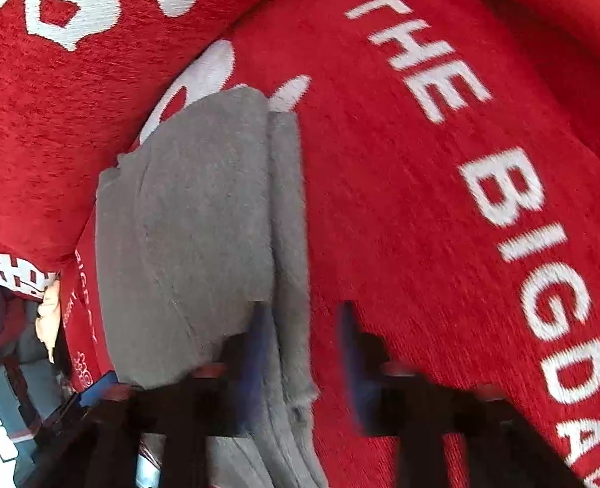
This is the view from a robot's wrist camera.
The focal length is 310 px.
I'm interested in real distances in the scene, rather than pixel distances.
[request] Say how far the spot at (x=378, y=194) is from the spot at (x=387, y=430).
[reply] 9.8 centimeters
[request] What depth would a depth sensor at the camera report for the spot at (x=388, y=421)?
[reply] 7.7 centimeters
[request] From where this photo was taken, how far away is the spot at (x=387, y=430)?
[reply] 7.7 centimeters
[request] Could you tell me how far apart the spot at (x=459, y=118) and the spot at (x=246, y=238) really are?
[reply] 11.1 centimeters
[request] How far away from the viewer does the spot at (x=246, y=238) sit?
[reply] 14.2 centimeters
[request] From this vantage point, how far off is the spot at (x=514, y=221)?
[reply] 10.4 centimeters
